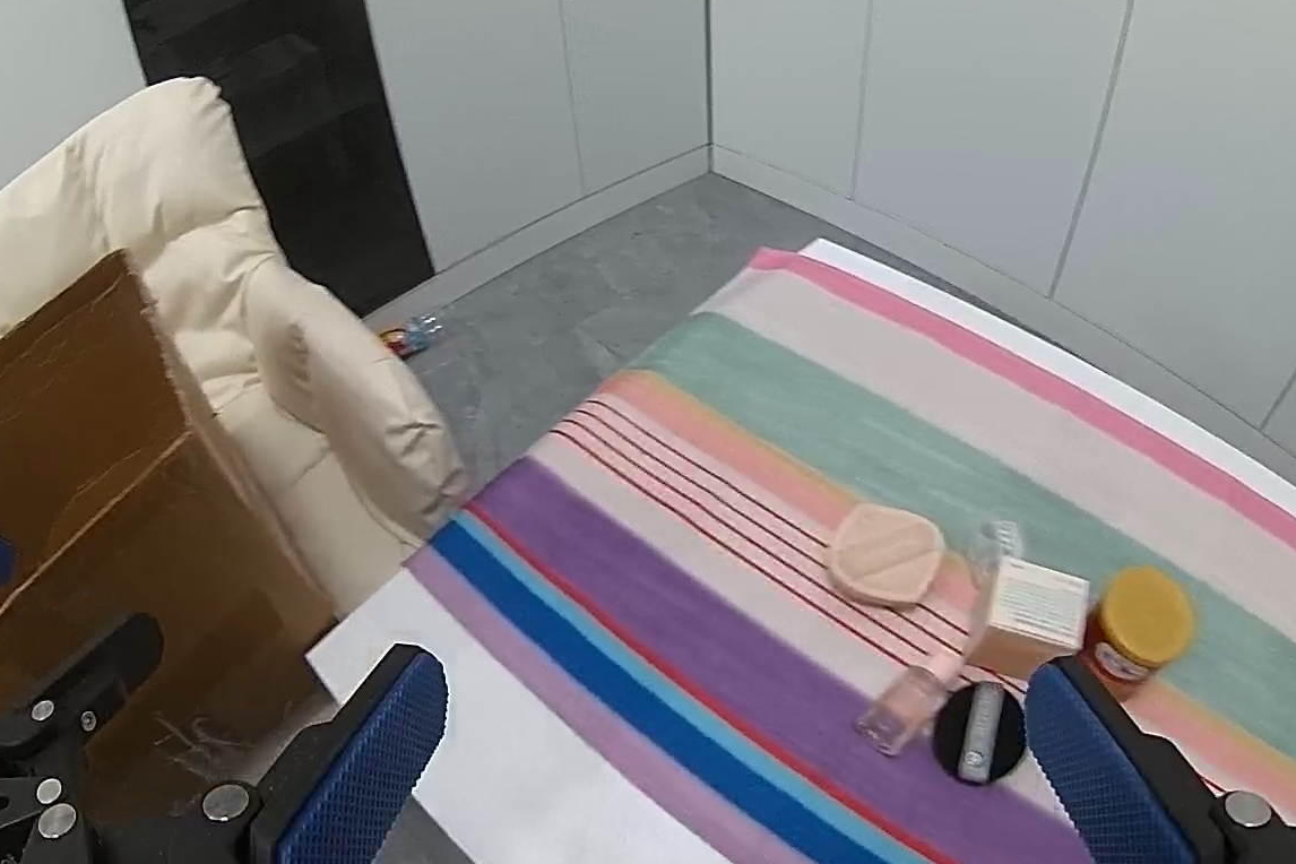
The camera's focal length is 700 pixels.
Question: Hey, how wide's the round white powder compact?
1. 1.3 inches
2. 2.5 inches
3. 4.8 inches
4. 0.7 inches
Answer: 2

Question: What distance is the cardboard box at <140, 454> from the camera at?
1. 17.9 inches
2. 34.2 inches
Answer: 1

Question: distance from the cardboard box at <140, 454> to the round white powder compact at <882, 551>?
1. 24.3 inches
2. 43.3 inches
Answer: 1

